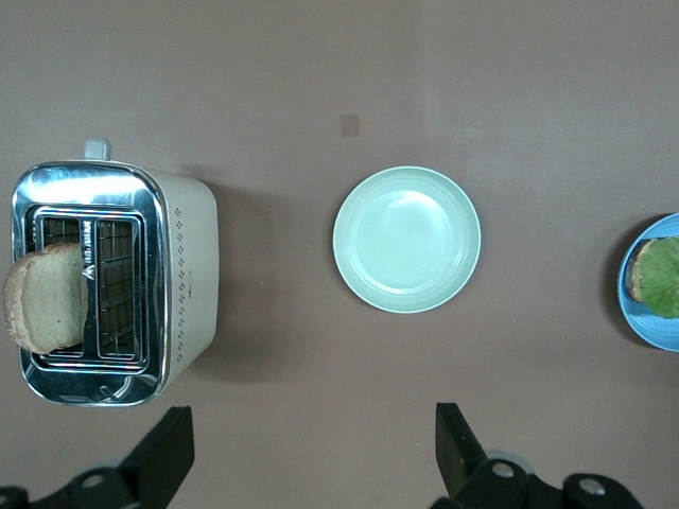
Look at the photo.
Prompt: Suppose the gripper grabbed at its current spot and missed the toaster; from the camera's view, was the toaster to the right or left of the miss?
Response: left

Prompt: If the gripper shifted slightly left, as seen from its camera, would its distance to the toaster become larger or smaller?
Response: smaller

